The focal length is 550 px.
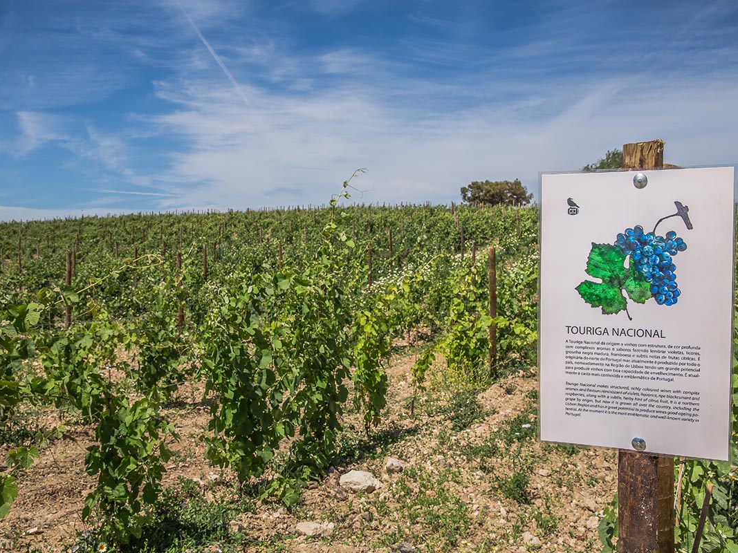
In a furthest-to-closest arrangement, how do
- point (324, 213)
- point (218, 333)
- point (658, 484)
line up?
point (324, 213), point (218, 333), point (658, 484)

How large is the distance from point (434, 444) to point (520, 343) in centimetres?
250

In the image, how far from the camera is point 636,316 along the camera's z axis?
5.80ft

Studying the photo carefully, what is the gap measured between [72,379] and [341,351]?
200cm

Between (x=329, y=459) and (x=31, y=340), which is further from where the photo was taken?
(x=329, y=459)

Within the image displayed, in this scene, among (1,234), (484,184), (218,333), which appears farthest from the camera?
(484,184)

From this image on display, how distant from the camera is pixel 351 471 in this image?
14.8 feet

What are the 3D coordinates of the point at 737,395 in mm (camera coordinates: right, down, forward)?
(1583, 510, 2385)

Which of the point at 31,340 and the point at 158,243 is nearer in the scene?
the point at 31,340

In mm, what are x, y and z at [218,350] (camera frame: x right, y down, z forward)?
(-1057, 517, 3817)

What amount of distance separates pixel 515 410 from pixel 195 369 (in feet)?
10.8

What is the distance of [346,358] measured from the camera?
4.51 metres

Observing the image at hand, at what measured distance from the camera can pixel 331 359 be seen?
4.49 m

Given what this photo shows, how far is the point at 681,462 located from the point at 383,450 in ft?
9.78

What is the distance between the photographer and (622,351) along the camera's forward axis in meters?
1.78

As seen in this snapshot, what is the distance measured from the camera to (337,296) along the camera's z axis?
4620 millimetres

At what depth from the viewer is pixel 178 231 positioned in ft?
93.4

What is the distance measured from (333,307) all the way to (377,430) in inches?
64.3

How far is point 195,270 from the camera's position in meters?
12.9

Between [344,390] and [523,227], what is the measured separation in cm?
1986

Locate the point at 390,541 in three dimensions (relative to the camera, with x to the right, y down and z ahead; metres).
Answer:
(0.14, 1.69, 3.49)

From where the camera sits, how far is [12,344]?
2902mm

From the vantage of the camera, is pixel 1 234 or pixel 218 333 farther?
pixel 1 234
